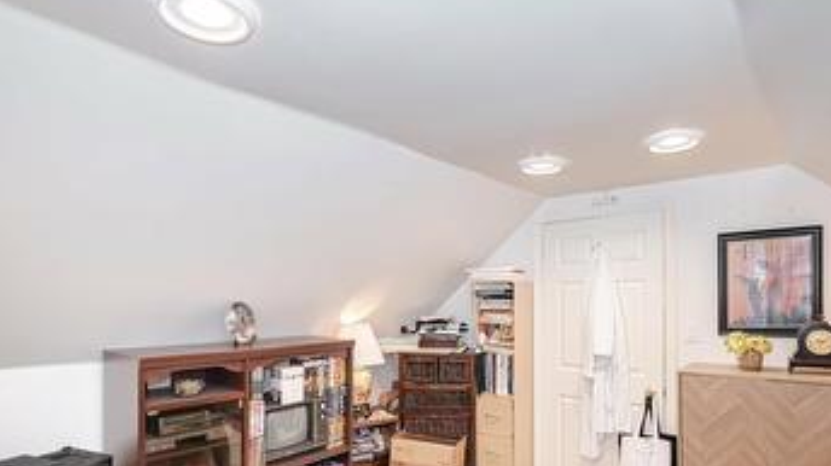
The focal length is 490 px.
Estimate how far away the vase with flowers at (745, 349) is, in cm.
286.4
